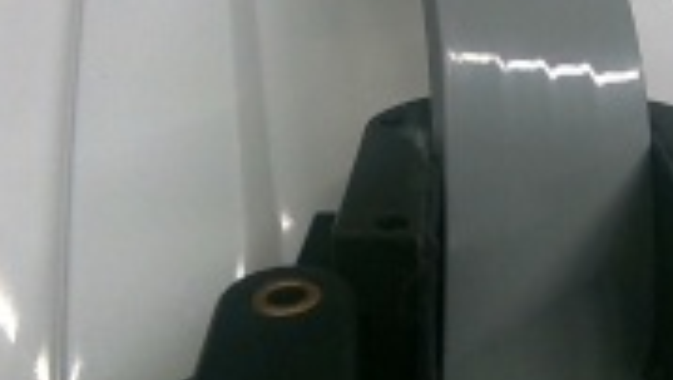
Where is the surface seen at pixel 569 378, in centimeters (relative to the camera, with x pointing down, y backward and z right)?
(2.0, -8.4, 2.4)

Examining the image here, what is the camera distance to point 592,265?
0.083 metres

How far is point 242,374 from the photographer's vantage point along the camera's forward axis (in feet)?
0.207

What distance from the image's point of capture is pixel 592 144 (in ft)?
0.271

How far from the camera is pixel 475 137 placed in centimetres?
8.2

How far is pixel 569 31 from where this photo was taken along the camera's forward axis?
0.283 ft

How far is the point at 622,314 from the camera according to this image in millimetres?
83

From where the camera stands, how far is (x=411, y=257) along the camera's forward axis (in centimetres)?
7.5

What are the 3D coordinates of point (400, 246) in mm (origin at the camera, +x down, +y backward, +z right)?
(5, -75, 6)

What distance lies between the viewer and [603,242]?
8.3 cm

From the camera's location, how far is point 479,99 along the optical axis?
8.3 cm
